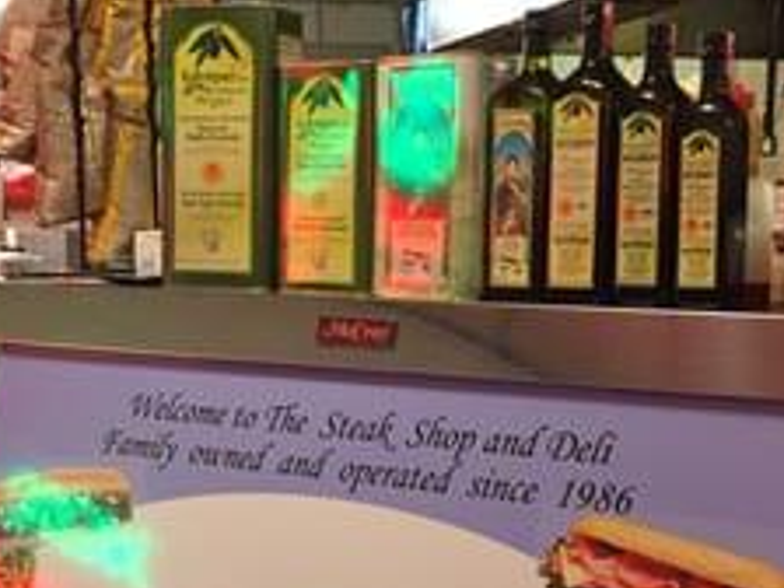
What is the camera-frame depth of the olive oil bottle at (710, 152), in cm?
137.1
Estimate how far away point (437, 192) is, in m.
1.478
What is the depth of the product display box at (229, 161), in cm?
161.8
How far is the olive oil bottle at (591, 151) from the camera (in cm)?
139.5
